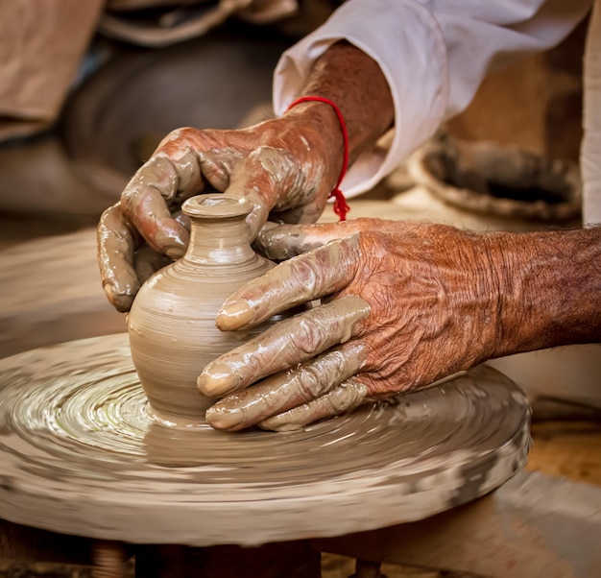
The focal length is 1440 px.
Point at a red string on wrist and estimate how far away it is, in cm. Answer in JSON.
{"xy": [336, 190], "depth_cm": 92.2}
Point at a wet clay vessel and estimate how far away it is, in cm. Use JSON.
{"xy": [193, 308], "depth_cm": 75.1}
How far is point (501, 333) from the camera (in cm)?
80.0
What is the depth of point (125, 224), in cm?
81.2
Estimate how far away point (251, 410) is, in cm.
72.7
